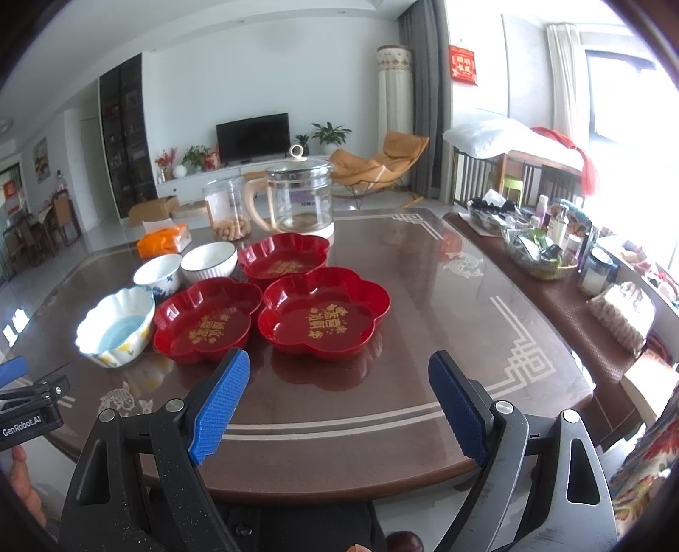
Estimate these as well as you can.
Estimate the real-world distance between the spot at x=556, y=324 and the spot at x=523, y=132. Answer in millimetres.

Estimated: 1875 millimetres.

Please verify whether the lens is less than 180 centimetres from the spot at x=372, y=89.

Nope

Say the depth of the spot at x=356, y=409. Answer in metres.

Estimated at 0.258 metres.

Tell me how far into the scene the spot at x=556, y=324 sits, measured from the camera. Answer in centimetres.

It's about 40.9 centimetres away.

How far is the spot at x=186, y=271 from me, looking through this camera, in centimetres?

Roughly 40.5 centimetres from the viewpoint.

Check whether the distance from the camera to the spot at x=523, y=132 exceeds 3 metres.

Nope

